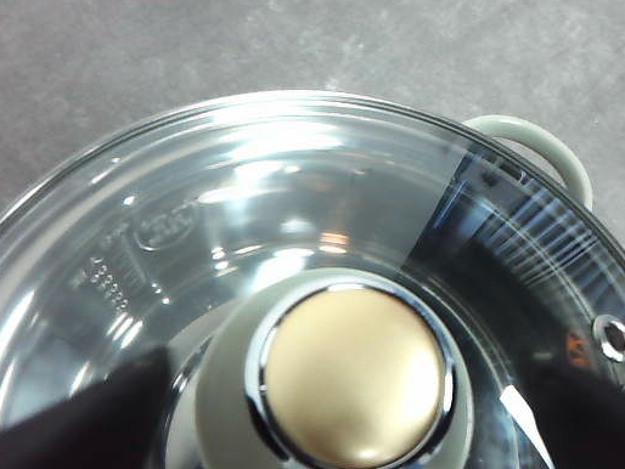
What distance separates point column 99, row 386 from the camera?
4.2 in.
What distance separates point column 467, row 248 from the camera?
8.9 in.
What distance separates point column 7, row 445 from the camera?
3.4 in.
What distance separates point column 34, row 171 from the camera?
13.7 in.
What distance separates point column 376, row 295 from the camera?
5.0 in.
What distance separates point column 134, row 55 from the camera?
15.3 in.
